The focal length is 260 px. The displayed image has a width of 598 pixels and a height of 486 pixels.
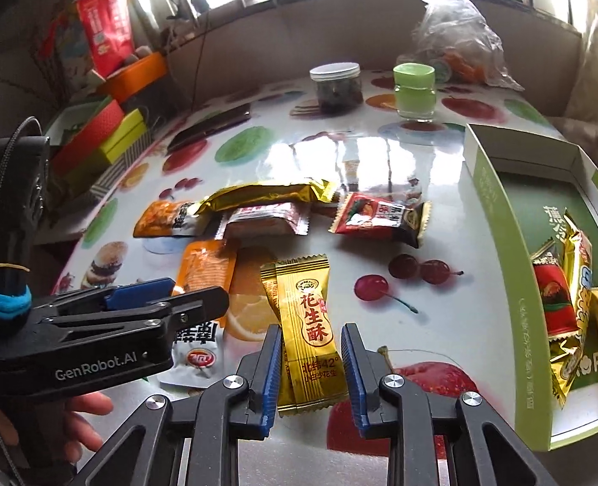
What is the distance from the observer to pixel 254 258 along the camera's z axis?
0.626ft

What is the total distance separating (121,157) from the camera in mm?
457

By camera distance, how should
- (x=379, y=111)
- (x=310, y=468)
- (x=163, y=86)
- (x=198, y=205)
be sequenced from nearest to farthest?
1. (x=310, y=468)
2. (x=198, y=205)
3. (x=379, y=111)
4. (x=163, y=86)

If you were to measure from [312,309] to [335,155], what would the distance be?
0.183 m

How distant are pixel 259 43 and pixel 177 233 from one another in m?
0.535

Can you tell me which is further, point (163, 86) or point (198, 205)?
point (163, 86)

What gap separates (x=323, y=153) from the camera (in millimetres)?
261

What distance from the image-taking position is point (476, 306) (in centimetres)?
12.3

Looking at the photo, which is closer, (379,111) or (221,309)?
(221,309)

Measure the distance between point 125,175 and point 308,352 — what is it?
51.1cm

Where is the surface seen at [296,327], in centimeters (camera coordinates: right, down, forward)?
(-0.1, 3.8, 11.2)

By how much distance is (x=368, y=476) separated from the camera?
0.080 m

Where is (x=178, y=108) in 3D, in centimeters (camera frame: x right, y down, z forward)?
(-34.8, -39.4, 62.4)

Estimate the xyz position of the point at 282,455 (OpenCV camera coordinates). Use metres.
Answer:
(-0.010, 0.105, 0.097)

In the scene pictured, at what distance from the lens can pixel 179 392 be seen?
0.452 feet

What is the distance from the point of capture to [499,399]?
8.6 centimetres

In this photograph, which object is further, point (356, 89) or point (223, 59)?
point (223, 59)

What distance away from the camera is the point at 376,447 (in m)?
0.094

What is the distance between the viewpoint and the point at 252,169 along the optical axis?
0.276m

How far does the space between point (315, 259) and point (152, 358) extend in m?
0.098

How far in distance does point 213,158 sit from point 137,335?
0.296 metres

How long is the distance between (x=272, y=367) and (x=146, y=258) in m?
0.211

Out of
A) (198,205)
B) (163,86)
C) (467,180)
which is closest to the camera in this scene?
(467,180)
